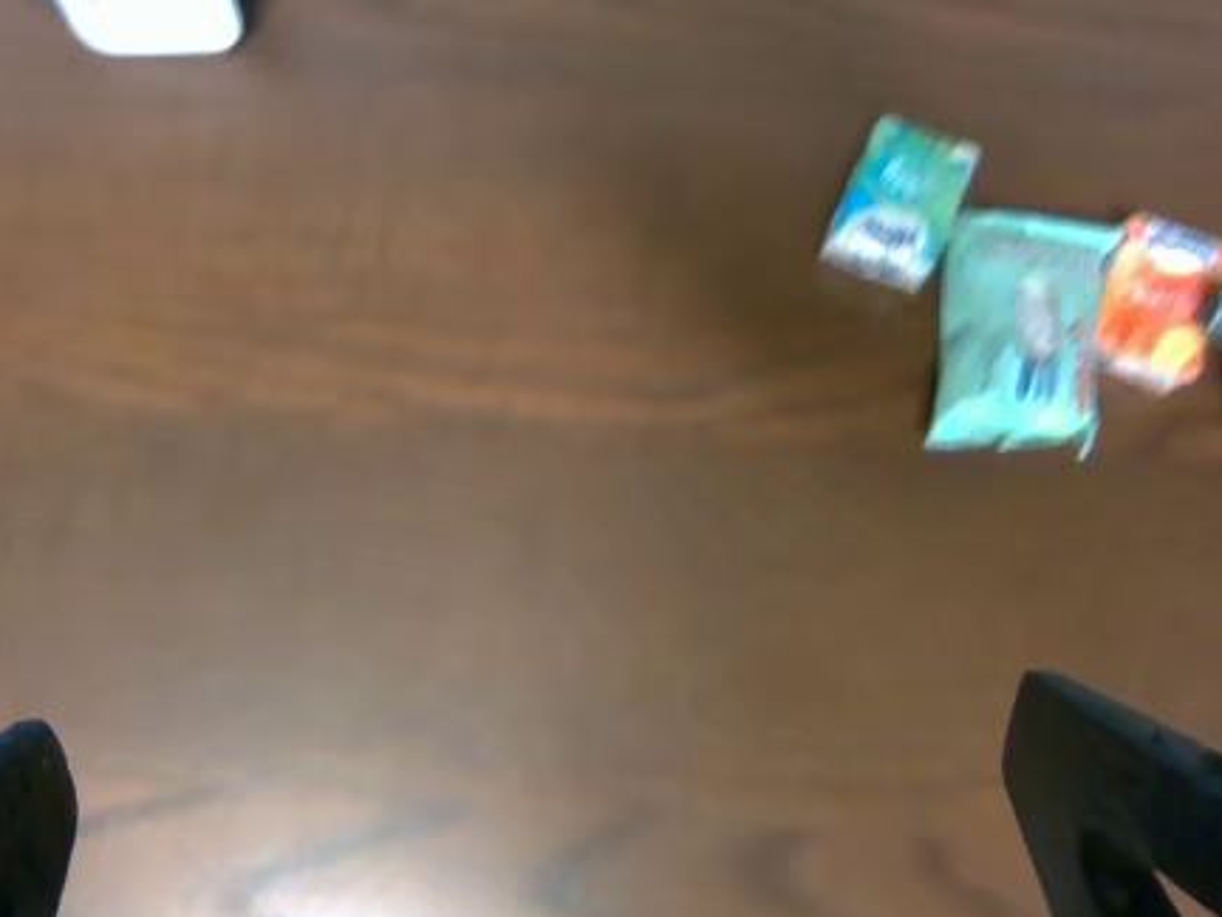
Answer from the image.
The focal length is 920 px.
Prompt: If the image's left-right axis were kept as is, which side of the green packet at (900, 202) would the orange packet at (1166, 301) be on: left or right?
A. right B. left
Response: A.

Prompt: Would a robot that believes the orange packet at (1166, 301) is further right than the green packet at (900, 202) in this view be mistaken?
A. no B. yes
Response: A.

